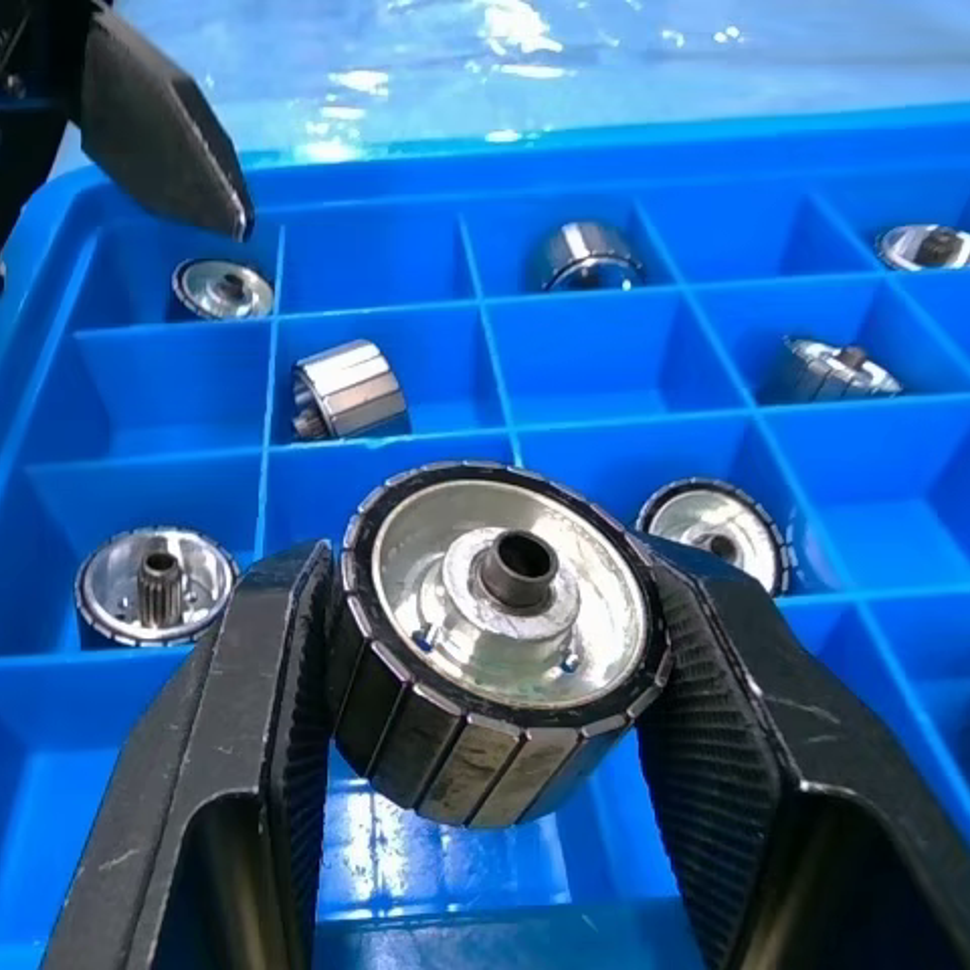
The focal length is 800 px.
How wide does the hand have to open to take the roller? A rough figure will do. Answer: The roller: about 3cm.
What's the depth to the roller? A rough figure will do. Answer: Depth: 8cm.
